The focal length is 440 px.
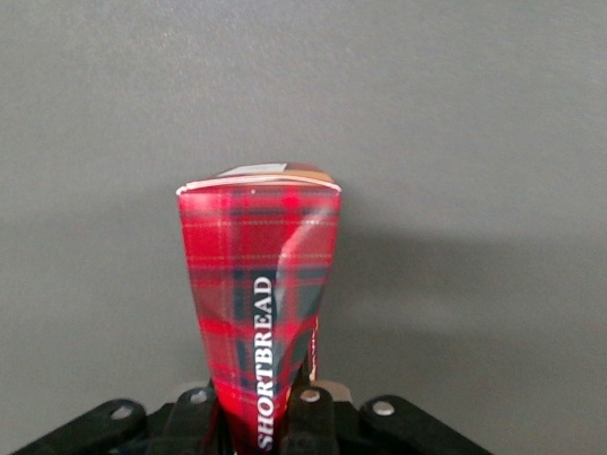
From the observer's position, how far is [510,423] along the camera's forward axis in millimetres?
256

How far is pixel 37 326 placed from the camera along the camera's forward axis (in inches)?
9.57

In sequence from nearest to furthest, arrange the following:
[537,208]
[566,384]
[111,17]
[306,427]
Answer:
[306,427] < [111,17] < [537,208] < [566,384]

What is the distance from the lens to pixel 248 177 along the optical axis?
111 mm

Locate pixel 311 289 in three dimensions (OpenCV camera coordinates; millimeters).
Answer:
(2, 16, 113)

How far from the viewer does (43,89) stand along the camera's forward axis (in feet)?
0.713

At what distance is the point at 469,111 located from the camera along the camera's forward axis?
22.1 cm

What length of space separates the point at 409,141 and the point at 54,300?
0.211m

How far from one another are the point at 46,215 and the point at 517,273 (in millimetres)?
254

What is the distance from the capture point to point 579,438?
258 millimetres

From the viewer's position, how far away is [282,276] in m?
0.109

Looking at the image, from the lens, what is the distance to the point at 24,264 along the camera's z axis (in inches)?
9.28

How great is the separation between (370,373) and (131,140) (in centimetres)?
18.1

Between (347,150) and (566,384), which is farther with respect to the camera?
(566,384)

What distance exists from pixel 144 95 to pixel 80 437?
0.168 metres

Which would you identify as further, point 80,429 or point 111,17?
point 111,17

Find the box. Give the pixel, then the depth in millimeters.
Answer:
(260, 303), 109 millimeters

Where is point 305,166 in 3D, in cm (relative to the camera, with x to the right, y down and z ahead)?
(0.1, -3.1, 21.9)
